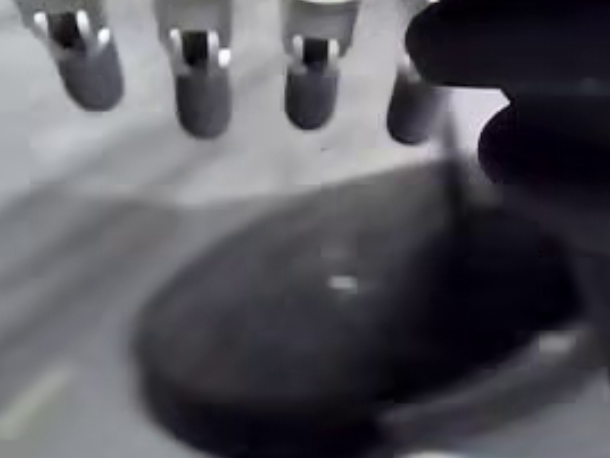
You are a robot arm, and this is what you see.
3D distance between pixel x=85, y=365 and pixel x=126, y=140: 0.51m.
pixel x=433, y=108 depth: 0.17m.
spatial distance pixel x=292, y=7 to pixel x=199, y=14: 0.02m.
further back: pixel x=199, y=14 or pixel x=85, y=365: Pixel x=85, y=365.
farther from camera (pixel x=583, y=194 vs pixel x=73, y=160): Pixel x=73, y=160.
pixel x=126, y=140 camera distance: 0.99m.
pixel x=292, y=7 depth value: 0.16m.
